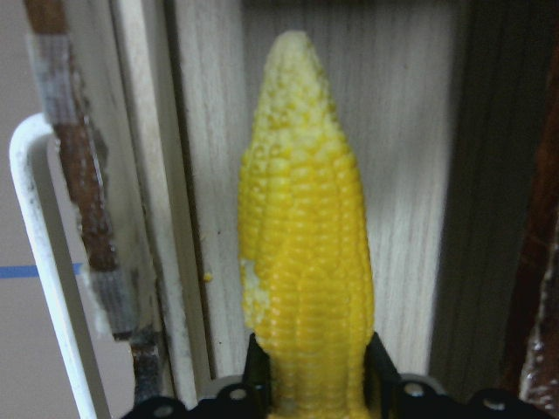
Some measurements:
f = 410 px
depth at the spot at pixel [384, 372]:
121 mm
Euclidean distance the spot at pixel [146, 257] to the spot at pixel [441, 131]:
142 mm
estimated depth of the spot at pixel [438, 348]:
241 mm
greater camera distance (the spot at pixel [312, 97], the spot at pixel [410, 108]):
the spot at pixel [410, 108]
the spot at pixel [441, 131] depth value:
193 mm
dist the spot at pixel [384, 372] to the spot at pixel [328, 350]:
18 mm
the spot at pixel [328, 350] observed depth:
128 mm
